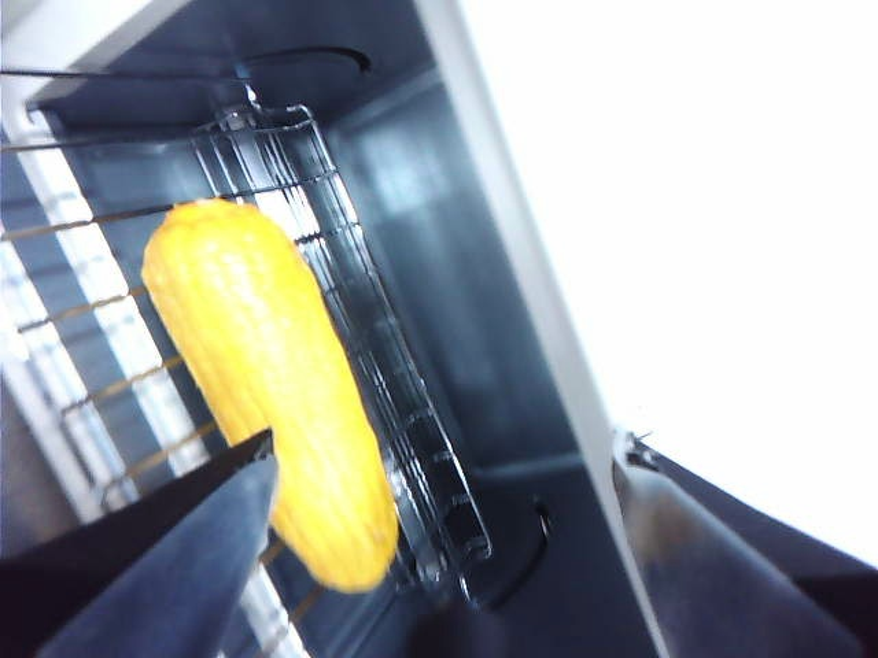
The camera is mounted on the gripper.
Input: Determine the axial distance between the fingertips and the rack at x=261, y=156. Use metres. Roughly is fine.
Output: 0.22
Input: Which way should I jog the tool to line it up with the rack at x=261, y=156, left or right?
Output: left
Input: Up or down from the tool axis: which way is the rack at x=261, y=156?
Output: up
